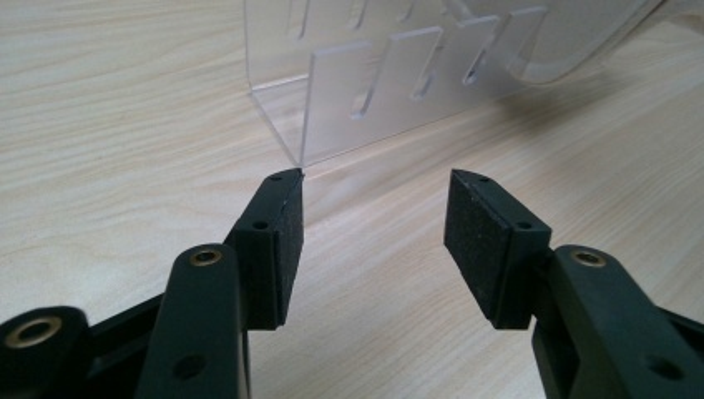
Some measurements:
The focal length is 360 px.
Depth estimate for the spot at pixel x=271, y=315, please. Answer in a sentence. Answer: The camera is 8.3 centimetres from the spot at pixel x=271, y=315.
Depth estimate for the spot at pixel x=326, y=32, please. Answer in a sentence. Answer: The camera is 21.9 centimetres from the spot at pixel x=326, y=32.
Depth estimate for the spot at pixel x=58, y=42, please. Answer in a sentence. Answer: The camera is 20.7 centimetres from the spot at pixel x=58, y=42.
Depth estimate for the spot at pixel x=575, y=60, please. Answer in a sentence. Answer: The camera is 17.7 centimetres from the spot at pixel x=575, y=60.
